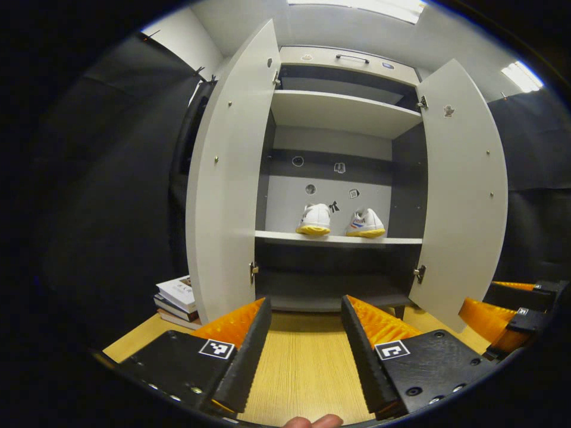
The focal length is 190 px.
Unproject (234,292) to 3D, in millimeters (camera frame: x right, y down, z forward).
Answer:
(-96, 158, 306)

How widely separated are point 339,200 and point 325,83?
51.2cm

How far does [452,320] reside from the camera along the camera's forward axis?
21.7 cm

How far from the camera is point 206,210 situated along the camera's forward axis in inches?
8.59

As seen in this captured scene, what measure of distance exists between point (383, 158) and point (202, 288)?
28.83 inches

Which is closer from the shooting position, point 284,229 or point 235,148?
point 235,148

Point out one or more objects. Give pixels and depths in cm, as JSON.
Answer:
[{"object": "shoe cabinet", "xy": [344, 113], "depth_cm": 50.2}]

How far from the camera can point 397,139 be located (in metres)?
0.58

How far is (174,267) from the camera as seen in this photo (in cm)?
86.1

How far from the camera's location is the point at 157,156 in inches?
28.04

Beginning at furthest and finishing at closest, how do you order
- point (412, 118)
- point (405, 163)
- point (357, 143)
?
point (357, 143)
point (405, 163)
point (412, 118)

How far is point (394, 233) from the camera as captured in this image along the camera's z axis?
1.936 ft

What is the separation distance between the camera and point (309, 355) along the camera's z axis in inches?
13.15

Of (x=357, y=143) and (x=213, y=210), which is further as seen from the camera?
(x=357, y=143)

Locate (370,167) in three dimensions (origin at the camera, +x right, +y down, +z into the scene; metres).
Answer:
(0.317, -0.204, 0.646)

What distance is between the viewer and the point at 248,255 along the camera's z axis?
15.92 inches

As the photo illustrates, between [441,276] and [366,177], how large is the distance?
0.48 meters

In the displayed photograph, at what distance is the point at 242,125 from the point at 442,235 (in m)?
0.49
